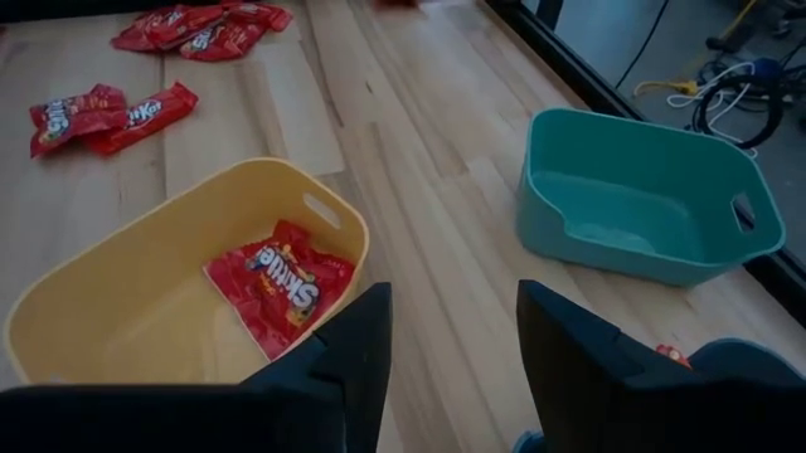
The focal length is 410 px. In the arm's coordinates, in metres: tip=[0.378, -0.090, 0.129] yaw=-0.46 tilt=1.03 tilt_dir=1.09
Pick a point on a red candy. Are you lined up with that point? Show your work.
Red candy: pixel (281, 281)
Spot straight below the gripper: (415, 426)
Gap right in the picture ≈ -0.080 m
Gap up in the picture ≈ 0.074 m
Picture right, in the arm's axes = (cos(yaw), sin(yaw)) = (cos(-0.46), sin(-0.46)) = (0.896, -0.444)
Picture up, in the arm's axes = (-sin(yaw), cos(yaw)) = (0.444, 0.896)
Move = gap right × picture right + gap up × picture up = -0.080 × (0.896, -0.444) + 0.074 × (0.444, 0.896) = (-0.039, 0.102) m
New position = tip + move = (0.378, -0.090) + (-0.039, 0.102) = (0.339, 0.012) m
Length of the move = √((-0.039)² + 0.102²) = 0.109 m
Lined up (within 0.02 m)? 0.109 ≥ 0.02, so no
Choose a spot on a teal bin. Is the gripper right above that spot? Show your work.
Teal bin: pixel (634, 186)
Spot straight below the gripper: (415, 426)
Gap right in the picture ≈ 0.177 m
Gap up in the picture ≈ 0.179 m
Picture right, in the arm's axes = (cos(yaw), sin(yaw)) = (cos(-0.46), sin(-0.46)) = (0.896, -0.444)
Picture up, in the arm's axes = (-sin(yaw), cos(yaw)) = (0.444, 0.896)
Move = gap right × picture right + gap up × picture up = 0.177 × (0.896, -0.444) + 0.179 × (0.444, 0.896) = (0.238, 0.082) m
New position = tip + move = (0.378, -0.090) + (0.238, 0.082) = (0.616, -0.008) m
Length of the move = √(0.238² + 0.082²) = 0.252 m
Lined up (within 0.02 m)? 0.252 ≥ 0.02, so no
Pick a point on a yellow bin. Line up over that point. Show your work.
Yellow bin: pixel (124, 318)
Spot straight below the gripper: (415, 426)
Gap right in the picture ≈ -0.167 m
Gap up in the picture ≈ 0.051 m
Picture right, in the arm's axes = (cos(yaw), sin(yaw)) = (cos(-0.46), sin(-0.46)) = (0.896, -0.444)
Picture up, in the arm's axes = (-sin(yaw), cos(yaw)) = (0.444, 0.896)
Move = gap right × picture right + gap up × picture up = -0.167 × (0.896, -0.444) + 0.051 × (0.444, 0.896) = (-0.127, 0.120) m
New position = tip + move = (0.378, -0.090) + (-0.127, 0.120) = (0.251, 0.030) m
Length of the move = √((-0.127)² + 0.120²) = 0.175 m
Already lined up (within 0.02 m)? 0.175 ≥ 0.02, so no
